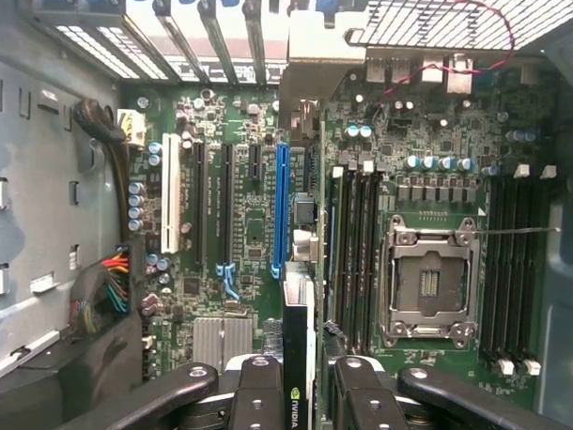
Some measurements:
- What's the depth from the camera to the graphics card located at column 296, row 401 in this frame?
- 116mm
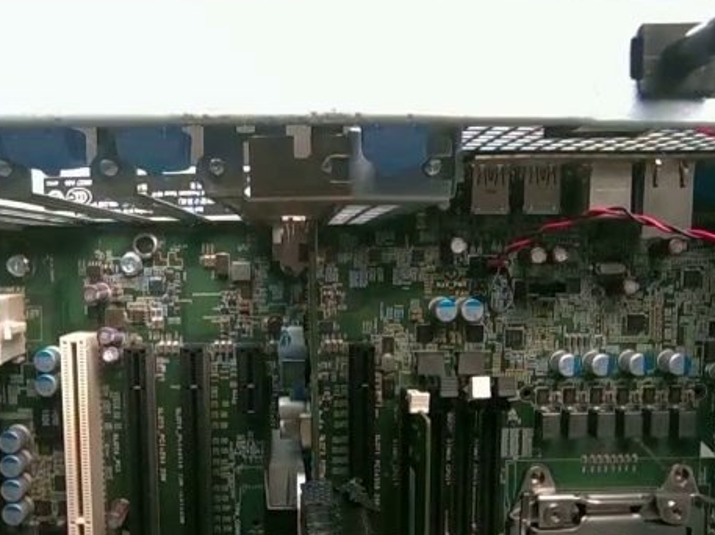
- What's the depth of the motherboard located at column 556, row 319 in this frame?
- 236mm
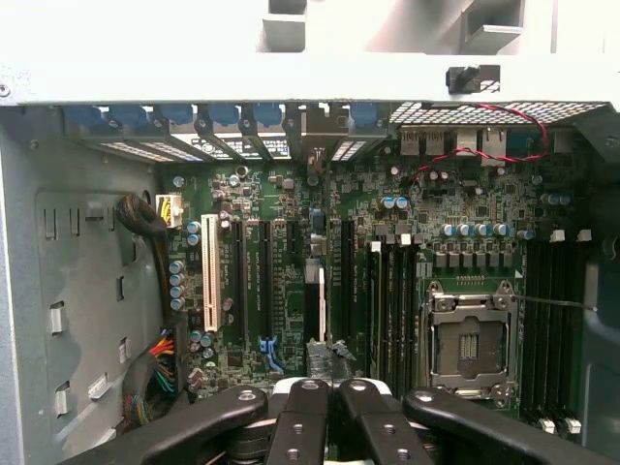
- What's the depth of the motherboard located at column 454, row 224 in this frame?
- 290mm
